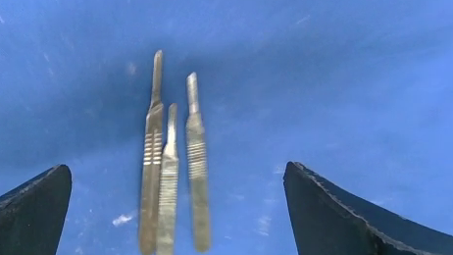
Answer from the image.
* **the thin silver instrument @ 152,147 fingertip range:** 7.3 cm.
